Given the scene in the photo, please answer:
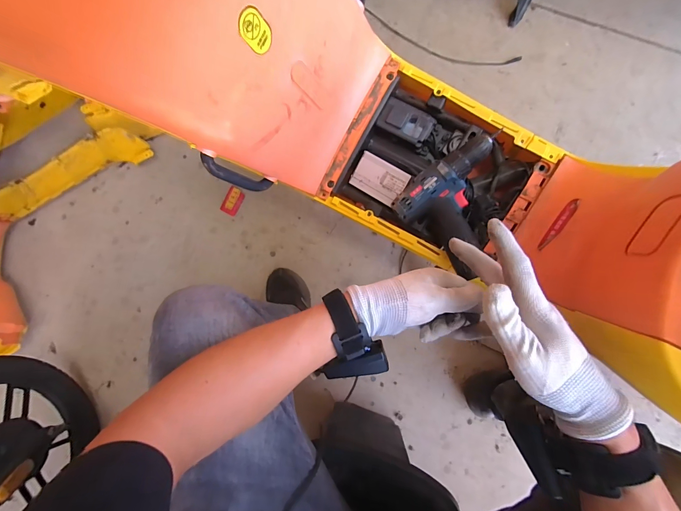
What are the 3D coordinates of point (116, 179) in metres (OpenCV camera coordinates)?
(-0.638, -0.217, 0.888)

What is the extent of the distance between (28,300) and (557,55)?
159.9cm

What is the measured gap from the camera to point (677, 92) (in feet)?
2.67

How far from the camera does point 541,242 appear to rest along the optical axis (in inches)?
18.31

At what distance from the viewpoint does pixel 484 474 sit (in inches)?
29.41

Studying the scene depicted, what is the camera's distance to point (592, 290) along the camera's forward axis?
0.32m

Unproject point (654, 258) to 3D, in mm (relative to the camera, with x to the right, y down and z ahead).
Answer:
(258, 2, 257)

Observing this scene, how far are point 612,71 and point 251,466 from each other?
1.18 meters

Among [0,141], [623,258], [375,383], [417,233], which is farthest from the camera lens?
[0,141]

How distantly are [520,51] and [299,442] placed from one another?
1052 millimetres

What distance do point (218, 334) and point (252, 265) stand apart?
51.7cm

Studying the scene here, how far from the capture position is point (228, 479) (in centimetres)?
31.1

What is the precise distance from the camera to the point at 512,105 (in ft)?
2.70

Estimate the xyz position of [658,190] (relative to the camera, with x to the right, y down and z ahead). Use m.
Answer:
(0.312, -0.064, 0.307)

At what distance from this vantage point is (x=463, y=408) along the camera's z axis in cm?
76.0

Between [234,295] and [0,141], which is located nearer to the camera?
[234,295]

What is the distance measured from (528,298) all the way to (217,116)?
386 mm

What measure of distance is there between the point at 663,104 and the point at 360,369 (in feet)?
3.53

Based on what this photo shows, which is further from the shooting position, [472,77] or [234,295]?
[472,77]

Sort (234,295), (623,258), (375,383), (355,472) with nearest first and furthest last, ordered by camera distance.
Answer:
(623,258) < (234,295) < (355,472) < (375,383)

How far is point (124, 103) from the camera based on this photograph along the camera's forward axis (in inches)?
11.90

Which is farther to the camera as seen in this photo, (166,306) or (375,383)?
(375,383)

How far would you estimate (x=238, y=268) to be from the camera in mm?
821
